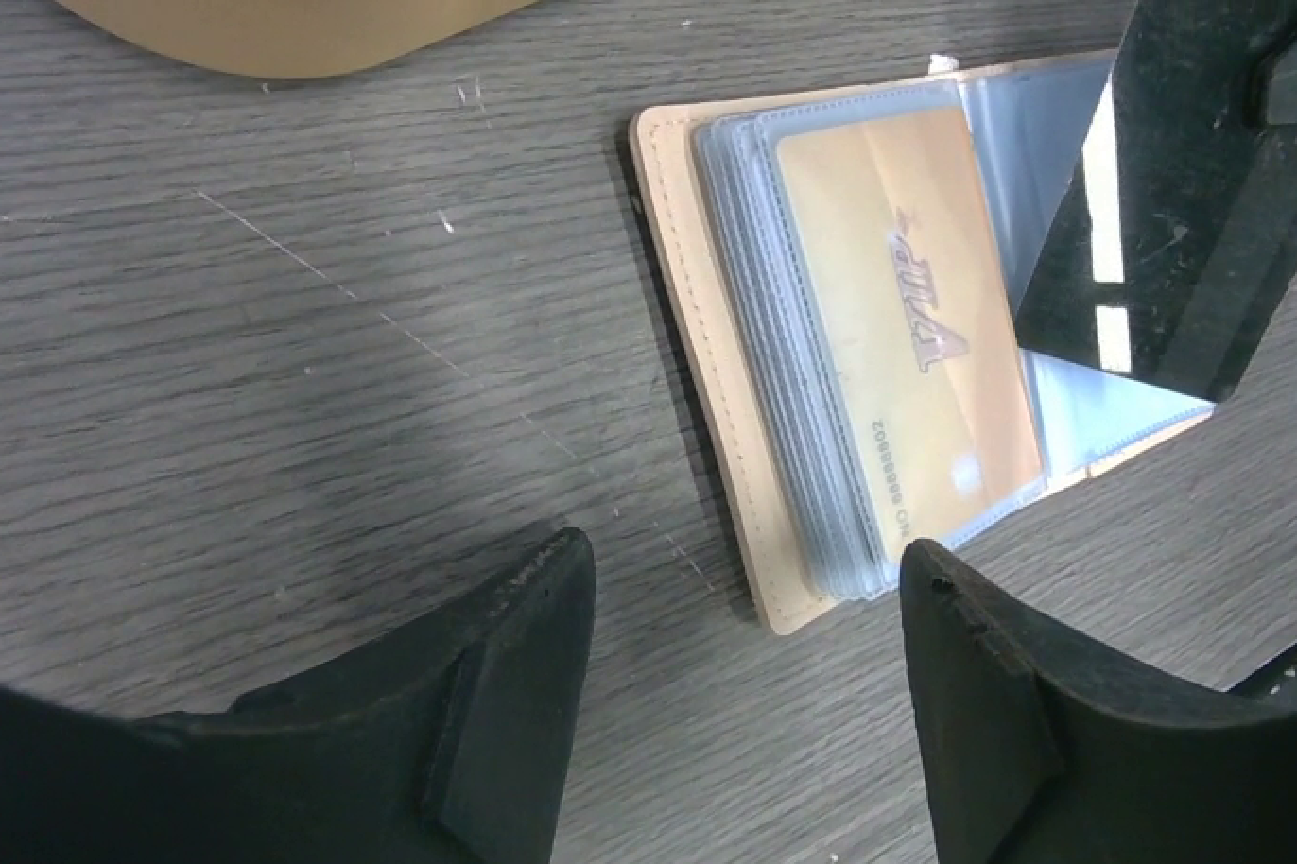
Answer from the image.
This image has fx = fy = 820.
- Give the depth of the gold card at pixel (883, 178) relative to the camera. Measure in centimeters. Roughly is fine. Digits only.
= 16
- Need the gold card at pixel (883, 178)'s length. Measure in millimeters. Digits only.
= 85
